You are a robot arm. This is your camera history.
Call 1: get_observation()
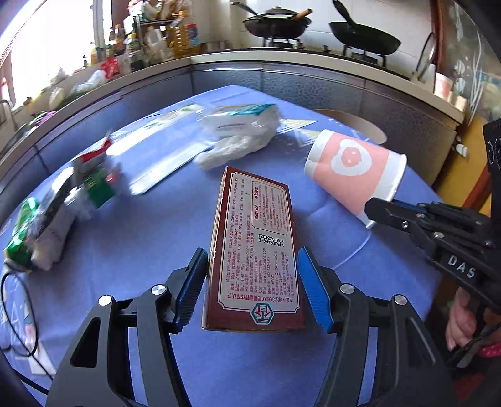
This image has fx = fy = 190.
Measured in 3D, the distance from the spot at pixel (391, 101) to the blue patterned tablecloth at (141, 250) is 709 millimeters.
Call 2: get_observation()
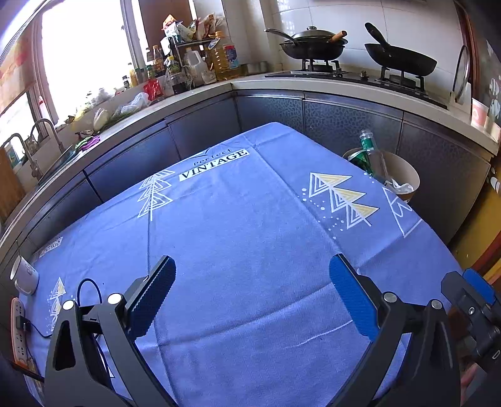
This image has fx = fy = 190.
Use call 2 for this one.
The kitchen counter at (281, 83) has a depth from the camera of 630 millimeters.
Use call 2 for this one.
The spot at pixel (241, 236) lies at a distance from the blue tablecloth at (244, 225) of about 21 millimeters.
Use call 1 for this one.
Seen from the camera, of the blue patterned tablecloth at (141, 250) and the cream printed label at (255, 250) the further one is the blue patterned tablecloth.
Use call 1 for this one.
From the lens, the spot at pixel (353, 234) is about 161 millimeters away.
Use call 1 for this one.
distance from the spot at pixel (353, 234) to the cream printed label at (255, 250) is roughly 104 millimeters
